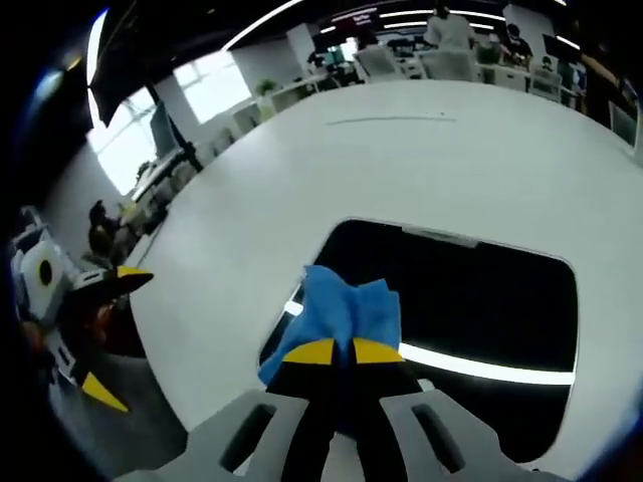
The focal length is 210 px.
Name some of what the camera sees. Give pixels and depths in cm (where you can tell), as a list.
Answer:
- dark rectangular mirror (482,291)
- blue cleaning cloth (342,306): 11.6 cm
- white table (402,151): 26.9 cm

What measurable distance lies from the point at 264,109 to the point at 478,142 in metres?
3.796

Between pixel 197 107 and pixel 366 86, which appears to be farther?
pixel 197 107

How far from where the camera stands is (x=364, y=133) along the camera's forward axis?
35.0cm

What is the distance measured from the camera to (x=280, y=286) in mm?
183

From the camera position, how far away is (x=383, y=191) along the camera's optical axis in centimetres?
22.4

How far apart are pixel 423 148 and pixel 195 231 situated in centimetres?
39.4

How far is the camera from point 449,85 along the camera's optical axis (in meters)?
0.518

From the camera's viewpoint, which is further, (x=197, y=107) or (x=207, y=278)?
(x=197, y=107)

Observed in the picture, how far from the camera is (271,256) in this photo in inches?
8.35

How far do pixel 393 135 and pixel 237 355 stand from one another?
1.221ft

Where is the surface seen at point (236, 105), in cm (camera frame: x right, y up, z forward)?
(-223.3, 323.4, 372.6)

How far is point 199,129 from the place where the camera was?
336.8cm

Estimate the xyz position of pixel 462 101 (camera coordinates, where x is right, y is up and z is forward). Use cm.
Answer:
(33.1, 37.0, 37.4)

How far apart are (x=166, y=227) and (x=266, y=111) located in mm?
3542

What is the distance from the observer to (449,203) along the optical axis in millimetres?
184

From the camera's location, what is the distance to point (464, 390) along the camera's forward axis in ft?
0.278

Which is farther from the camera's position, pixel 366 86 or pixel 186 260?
pixel 366 86
